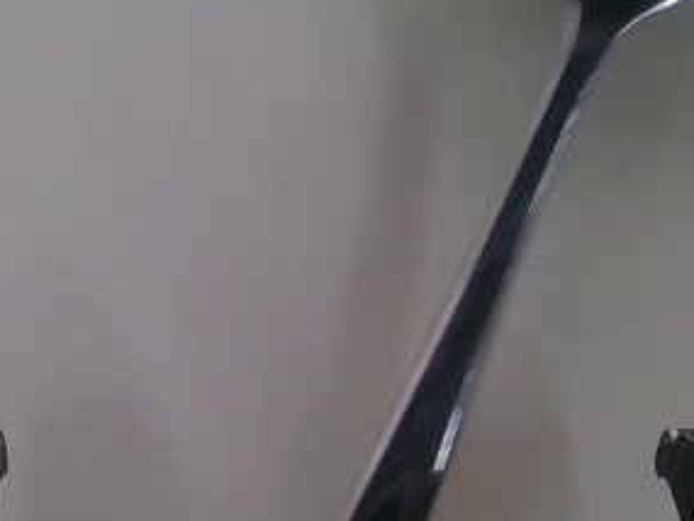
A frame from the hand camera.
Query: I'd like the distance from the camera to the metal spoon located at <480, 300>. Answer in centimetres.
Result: 12.2
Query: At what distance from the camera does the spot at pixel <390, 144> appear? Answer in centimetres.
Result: 13.3
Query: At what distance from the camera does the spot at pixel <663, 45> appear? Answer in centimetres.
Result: 14.0
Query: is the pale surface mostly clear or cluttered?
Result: mostly clear
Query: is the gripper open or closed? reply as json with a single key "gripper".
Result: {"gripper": "open"}
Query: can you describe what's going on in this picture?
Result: a shiny metal utensil, probably a spoon, lies diagonally on a plain greyish surface, with its wider end cut off at the top right. small dark tips, likely the gripper's fingers, poke in at the lower left and right edges. the surface has some soft shadows and the view is a bit blurry.
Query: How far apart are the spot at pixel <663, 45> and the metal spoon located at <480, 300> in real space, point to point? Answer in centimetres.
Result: 4.6
